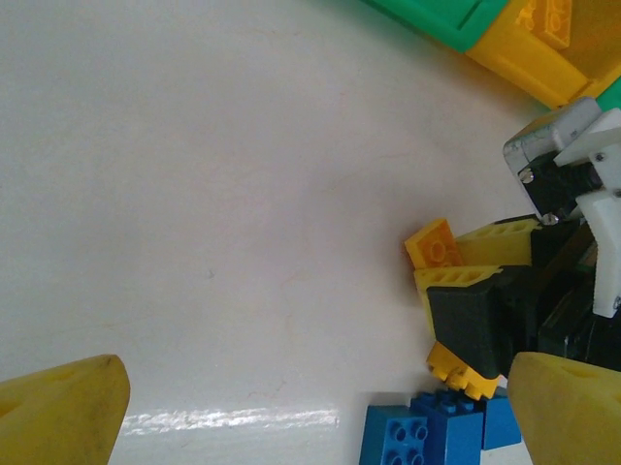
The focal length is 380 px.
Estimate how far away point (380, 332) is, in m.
0.239
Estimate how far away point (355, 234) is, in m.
0.231
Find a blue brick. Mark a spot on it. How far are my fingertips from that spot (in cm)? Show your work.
Where the fingertips would meet: pixel (317, 373), depth ≈ 9.4 cm
Blue brick: pixel (395, 433), depth ≈ 21.4 cm
Forward = object depth − fingertip depth = 21.4 − 9.4 = 12.0 cm
Right of the fingertips ≈ 4.6 cm
Down from the fingertips ≈ 7.9 cm
Straight-line distance = √(forward² + right² + down²) = √(12.0² + 4.6² + 7.9²) = 15.1 cm
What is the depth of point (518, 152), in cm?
14.9
